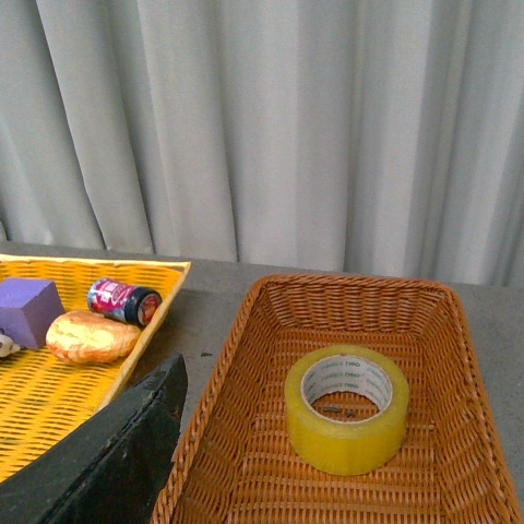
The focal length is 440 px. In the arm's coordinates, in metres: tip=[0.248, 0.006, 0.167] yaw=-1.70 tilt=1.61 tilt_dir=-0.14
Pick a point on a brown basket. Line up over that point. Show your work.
Brown basket: at (239, 472)
Going straight down, the gripper lands: below the picture
Error right in the picture ≈ -0.081 m
Error up in the picture ≈ 0.165 m
Picture right, in the arm's axes = (cos(yaw), sin(yaw)) = (cos(-1.70), sin(-1.70)) = (-0.129, -0.992)
Picture up, in the arm's axes = (-sin(yaw), cos(yaw)) = (0.992, -0.129)
Move = error right × picture right + error up × picture up = -0.081 × (-0.129, -0.992) + 0.165 × (0.992, -0.129) = (0.174, 0.059) m
Goal = tip + move = (0.248, 0.006) + (0.174, 0.059) = (0.422, 0.065) m
Length of the move = √(0.174² + 0.059²) = 0.184 m
Lined up before the move (within 0.02 m)? 0.184 ≥ 0.02, so no
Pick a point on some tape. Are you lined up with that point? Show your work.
Tape: at (338, 448)
Going straight down, the gripper lands: below the picture
Error right in the picture ≈ 0.002 m
Error up in the picture ≈ 0.164 m
Picture right, in the arm's axes = (cos(yaw), sin(yaw)) = (cos(-1.70), sin(-1.70)) = (-0.129, -0.992)
Picture up, in the arm's axes = (-sin(yaw), cos(yaw)) = (0.992, -0.129)
Move = error right × picture right + error up × picture up = 0.002 × (-0.129, -0.992) + 0.164 × (0.992, -0.129) = (0.162, -0.023) m
Goal = tip + move = (0.248, 0.006) + (0.162, -0.023) = (0.410, -0.017) m
Length of the move = √(0.162² + (-0.023)²) = 0.164 m
Lined up (within 0.02 m)? 0.164 ≥ 0.02, so no
